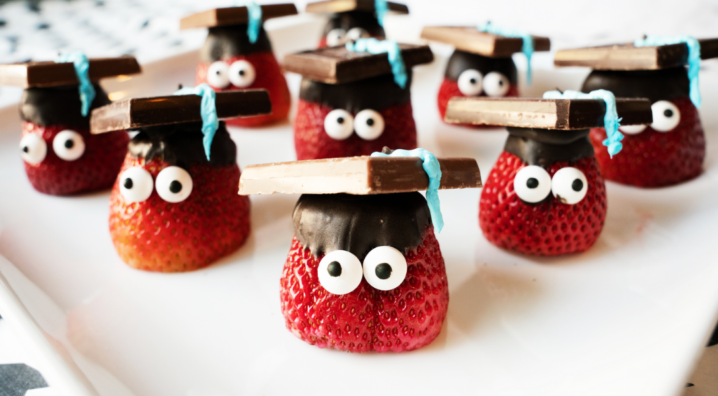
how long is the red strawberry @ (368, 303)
~38 millimeters
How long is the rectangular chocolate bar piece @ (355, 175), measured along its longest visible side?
~50 millimeters
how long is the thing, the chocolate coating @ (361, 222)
~30 millimeters
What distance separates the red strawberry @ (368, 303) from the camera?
~177 millimeters
